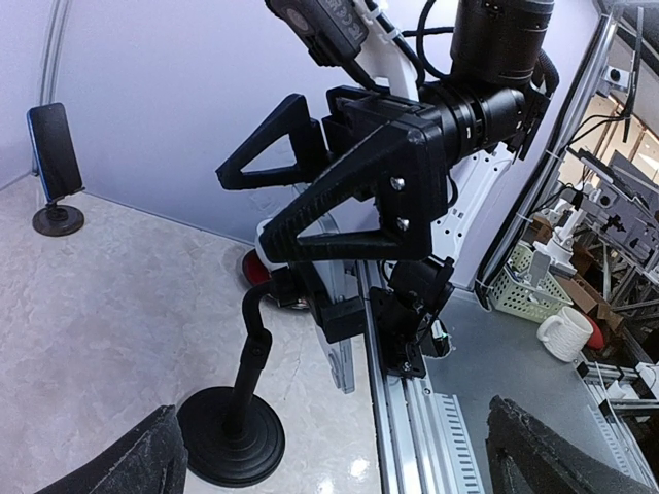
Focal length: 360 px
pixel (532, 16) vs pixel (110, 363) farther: pixel (110, 363)
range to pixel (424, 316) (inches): 20.4
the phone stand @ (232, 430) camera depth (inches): 12.1
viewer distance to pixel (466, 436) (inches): 16.2
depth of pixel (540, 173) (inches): 25.3
